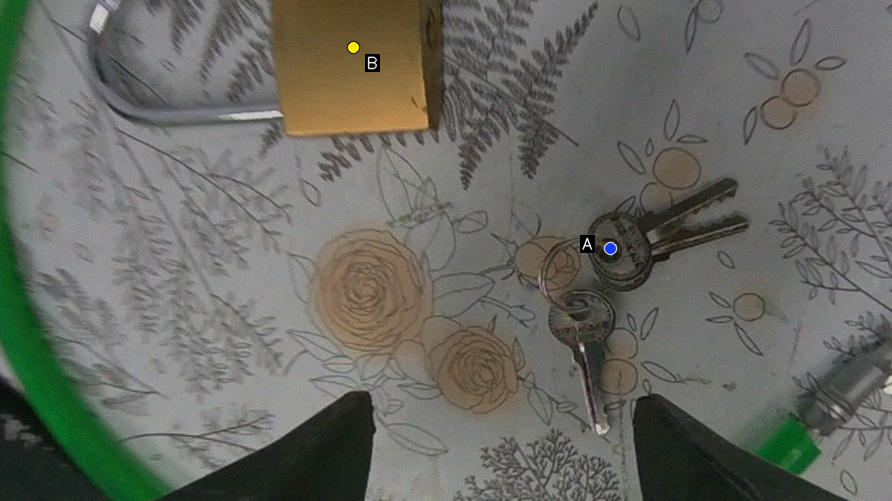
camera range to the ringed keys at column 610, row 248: 18cm
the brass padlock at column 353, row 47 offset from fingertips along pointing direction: 9cm
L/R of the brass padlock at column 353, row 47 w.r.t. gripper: Left
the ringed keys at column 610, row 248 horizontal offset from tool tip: Right 3cm
